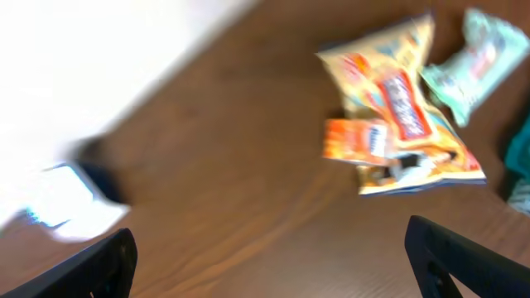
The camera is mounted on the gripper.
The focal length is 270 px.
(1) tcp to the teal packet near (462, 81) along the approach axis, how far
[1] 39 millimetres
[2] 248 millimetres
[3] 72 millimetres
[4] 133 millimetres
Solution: [2]
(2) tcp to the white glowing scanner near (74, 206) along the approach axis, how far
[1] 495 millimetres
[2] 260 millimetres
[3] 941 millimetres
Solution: [2]
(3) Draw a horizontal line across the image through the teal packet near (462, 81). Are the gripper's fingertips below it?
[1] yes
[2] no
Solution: [1]
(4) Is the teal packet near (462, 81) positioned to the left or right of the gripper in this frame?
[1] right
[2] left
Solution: [1]
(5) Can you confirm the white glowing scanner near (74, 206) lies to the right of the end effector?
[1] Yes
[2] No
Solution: [2]
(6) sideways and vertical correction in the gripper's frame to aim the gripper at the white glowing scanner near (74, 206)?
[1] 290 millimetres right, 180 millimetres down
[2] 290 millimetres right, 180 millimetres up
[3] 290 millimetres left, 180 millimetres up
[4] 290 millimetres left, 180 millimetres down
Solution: [4]
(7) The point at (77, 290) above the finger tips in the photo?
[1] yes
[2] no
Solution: [2]
